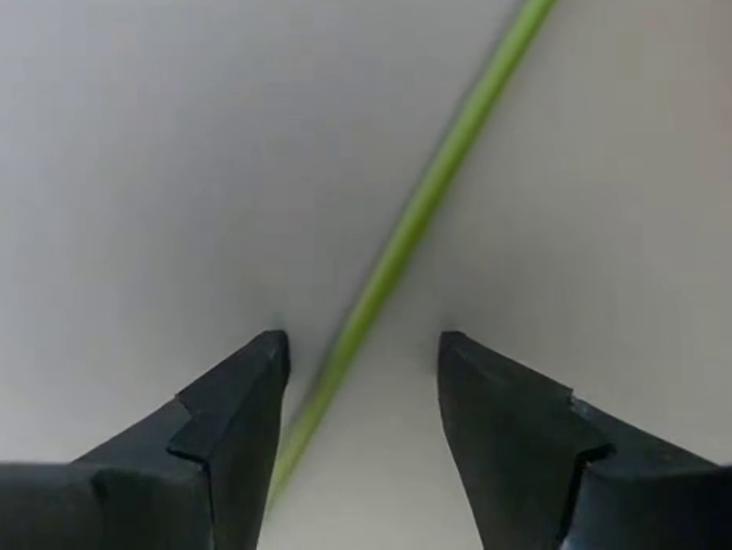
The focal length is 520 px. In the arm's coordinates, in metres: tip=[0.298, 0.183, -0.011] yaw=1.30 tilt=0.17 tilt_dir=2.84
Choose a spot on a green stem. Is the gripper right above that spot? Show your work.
Green stem: pixel (417, 202)
Where the gripper would land: (365, 359)
Error right in the image ≈ 0.009 m
Error up in the image ≈ 0.034 m
Image right, in the arm's axes = (cos(yaw), sin(yaw)) = (cos(1.30), sin(1.30)) = (0.267, 0.964)
Image up, in the arm's axes = (-sin(yaw), cos(yaw)) = (-0.964, 0.267)
Move = error right × image right + error up × image up = 0.009 × (0.267, 0.964) + 0.034 × (-0.964, 0.267) = (-0.030, 0.018) m
Target = tip + move = (0.298, 0.183) + (-0.030, 0.018) = (0.268, 0.201) m
Length of the move = √((-0.030)² + 0.018²) = 0.035 m
Lined up (within 0.02 m)? 0.035 ≥ 0.02, so no
